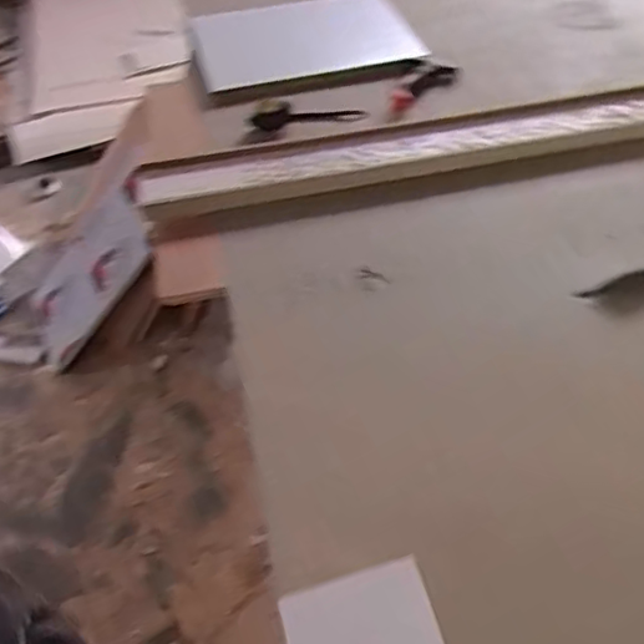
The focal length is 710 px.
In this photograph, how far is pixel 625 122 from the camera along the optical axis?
1.079 metres

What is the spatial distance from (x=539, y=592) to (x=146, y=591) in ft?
3.181

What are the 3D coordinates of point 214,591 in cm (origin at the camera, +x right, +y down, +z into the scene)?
(-21.3, 54.5, 150.5)

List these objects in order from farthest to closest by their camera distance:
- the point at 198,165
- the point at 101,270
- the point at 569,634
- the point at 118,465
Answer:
the point at 101,270, the point at 118,465, the point at 198,165, the point at 569,634

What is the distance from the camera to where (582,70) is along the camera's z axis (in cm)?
125.2

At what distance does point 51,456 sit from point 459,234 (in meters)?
1.216

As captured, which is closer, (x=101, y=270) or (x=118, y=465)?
(x=118, y=465)

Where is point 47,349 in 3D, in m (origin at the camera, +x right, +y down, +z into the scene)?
(-0.718, 0.068, 1.953)

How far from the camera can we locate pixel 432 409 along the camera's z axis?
821 millimetres

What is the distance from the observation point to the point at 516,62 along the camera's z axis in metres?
1.246

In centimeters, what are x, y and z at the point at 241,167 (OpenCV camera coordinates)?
(-12.4, -24.0, 109.5)

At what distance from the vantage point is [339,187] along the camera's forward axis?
42.10 inches

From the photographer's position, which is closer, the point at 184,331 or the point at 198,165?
the point at 198,165

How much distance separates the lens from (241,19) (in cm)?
145.8

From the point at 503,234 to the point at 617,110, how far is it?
0.342 metres

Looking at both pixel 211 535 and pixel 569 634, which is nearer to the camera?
pixel 569 634

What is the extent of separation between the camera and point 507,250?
94.6 centimetres

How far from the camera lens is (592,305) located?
884 mm

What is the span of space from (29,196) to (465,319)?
195.5cm

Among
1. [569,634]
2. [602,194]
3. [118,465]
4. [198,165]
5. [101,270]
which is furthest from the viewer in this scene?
[101,270]

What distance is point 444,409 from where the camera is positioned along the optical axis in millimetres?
815

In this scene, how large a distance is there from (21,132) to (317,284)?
6.769 ft

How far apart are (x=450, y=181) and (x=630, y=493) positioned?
0.536 m
